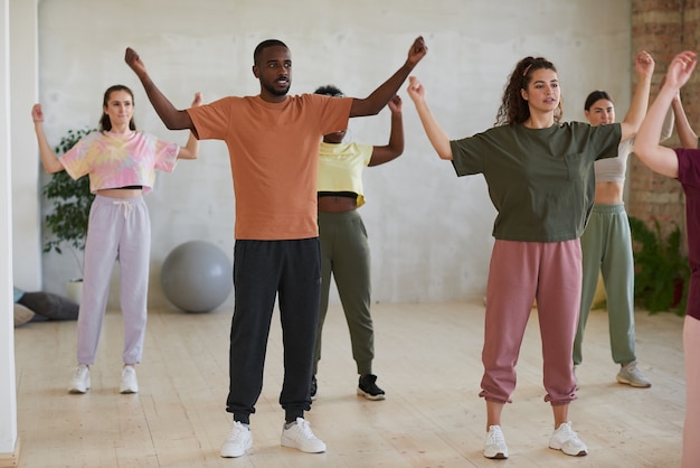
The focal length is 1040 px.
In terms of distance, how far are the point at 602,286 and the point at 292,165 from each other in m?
4.93

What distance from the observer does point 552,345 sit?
4098 millimetres

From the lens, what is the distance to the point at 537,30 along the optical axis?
29.0ft

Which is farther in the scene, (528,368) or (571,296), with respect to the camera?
(528,368)

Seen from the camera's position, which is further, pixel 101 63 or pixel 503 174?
pixel 101 63

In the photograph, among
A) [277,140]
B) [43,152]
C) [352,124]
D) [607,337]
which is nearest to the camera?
[277,140]

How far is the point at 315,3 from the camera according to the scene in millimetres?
8453

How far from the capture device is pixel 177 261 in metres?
7.84

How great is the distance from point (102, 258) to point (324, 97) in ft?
5.97

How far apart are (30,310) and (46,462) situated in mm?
3589

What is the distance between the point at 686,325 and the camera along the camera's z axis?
9.95 ft

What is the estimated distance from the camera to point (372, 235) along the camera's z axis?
8.68 metres

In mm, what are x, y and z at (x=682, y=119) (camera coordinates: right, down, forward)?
(1427, -492, 4461)

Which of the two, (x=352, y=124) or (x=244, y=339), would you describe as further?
(x=352, y=124)

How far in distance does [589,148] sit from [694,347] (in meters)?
1.23

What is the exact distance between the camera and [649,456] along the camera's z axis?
4.12 metres

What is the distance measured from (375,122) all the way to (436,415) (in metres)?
4.23

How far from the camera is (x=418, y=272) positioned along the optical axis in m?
8.80

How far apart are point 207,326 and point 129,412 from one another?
2.56 metres

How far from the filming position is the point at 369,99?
153 inches

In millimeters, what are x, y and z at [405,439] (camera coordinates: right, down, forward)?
(233, 863, 4375)

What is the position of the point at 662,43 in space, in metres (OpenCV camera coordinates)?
(2.60, -1.59, 8.66)

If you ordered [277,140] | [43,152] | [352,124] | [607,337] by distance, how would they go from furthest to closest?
[352,124] > [607,337] > [43,152] > [277,140]
